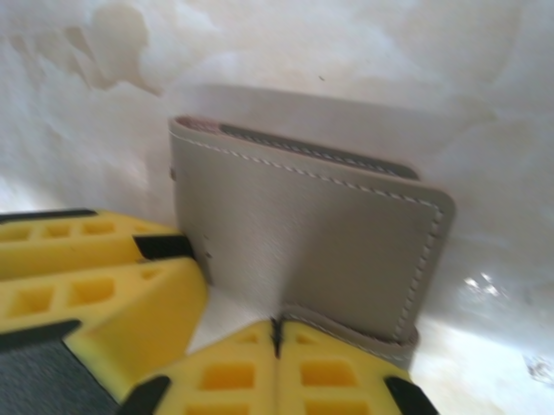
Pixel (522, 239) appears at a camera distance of 7.7 cm.
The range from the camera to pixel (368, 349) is 8.4 cm.
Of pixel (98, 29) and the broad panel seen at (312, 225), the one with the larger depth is pixel (98, 29).
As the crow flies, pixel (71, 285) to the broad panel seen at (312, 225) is 6.1 cm.
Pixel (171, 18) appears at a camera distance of 9.8 cm.
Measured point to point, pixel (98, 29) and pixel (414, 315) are 13.0 cm apart.
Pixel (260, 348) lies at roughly 7.3 cm from the camera.
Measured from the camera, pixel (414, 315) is 7.9 cm away.
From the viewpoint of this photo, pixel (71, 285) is 8.3 cm away.
